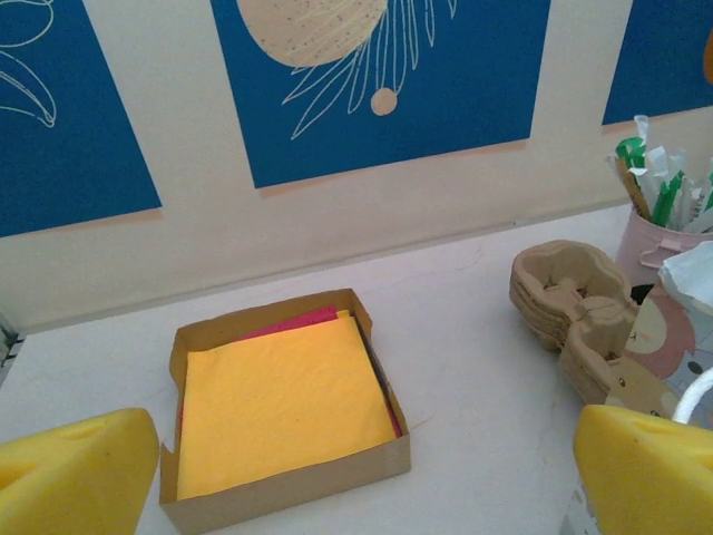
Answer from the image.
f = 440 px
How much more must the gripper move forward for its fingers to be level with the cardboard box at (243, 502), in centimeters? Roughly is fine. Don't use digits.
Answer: Seventeen centimetres
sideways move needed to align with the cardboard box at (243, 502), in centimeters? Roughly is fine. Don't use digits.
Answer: Nine centimetres to the left
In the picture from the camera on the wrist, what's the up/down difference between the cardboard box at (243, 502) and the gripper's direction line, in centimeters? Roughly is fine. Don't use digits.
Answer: Twenty-five centimetres down
